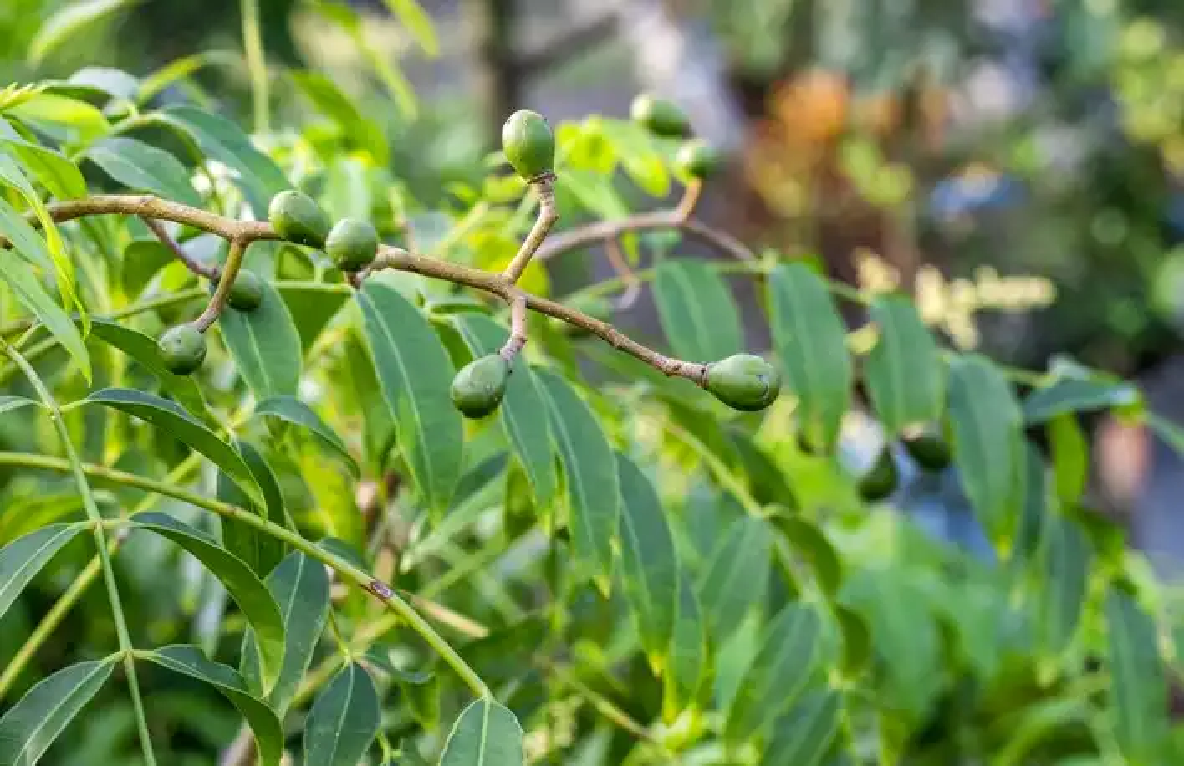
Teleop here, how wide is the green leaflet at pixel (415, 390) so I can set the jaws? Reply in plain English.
Approximately 23 millimeters.
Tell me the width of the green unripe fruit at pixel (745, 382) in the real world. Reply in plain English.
I'd say 17 millimeters.
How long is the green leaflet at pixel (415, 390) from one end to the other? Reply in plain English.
I'd say 79 millimeters.
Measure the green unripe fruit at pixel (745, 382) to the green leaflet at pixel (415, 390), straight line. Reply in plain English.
130 millimeters
